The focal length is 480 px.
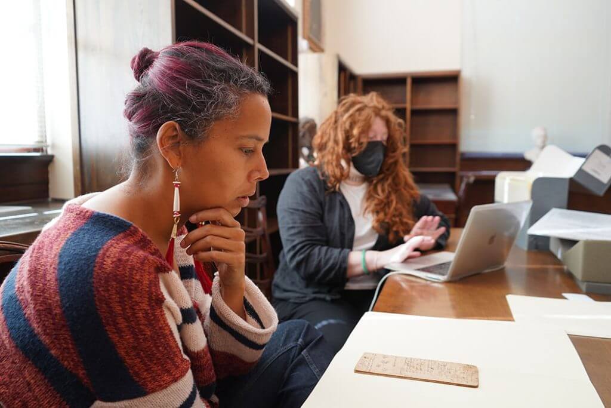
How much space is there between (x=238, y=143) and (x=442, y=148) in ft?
17.0

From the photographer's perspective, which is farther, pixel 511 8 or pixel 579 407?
pixel 511 8

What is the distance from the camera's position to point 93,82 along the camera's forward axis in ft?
5.20

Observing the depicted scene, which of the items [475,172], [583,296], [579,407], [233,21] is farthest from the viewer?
[475,172]

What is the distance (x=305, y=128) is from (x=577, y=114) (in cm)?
374

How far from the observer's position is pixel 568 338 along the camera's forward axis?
33.7 inches

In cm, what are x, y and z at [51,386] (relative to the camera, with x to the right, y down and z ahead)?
(-34, 24, 64)

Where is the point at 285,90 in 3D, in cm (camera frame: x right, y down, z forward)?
(-12, -70, 296)

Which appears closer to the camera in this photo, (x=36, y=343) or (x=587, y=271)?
(x=36, y=343)

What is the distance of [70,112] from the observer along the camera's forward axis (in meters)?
1.64

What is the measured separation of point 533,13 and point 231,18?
477cm

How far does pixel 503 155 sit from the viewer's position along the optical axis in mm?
5562

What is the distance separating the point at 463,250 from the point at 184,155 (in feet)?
2.50

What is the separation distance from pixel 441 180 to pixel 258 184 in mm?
3544

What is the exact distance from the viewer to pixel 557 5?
557 centimetres

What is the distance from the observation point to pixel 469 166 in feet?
18.6

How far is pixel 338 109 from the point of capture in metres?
1.88

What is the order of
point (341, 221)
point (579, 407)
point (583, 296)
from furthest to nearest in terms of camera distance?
point (341, 221) → point (583, 296) → point (579, 407)

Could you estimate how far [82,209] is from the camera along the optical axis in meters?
0.72

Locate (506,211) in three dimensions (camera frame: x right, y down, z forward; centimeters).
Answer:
(56, 2, 134)

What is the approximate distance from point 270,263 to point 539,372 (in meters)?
1.61

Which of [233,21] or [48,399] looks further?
[233,21]

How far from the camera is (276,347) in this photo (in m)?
1.10
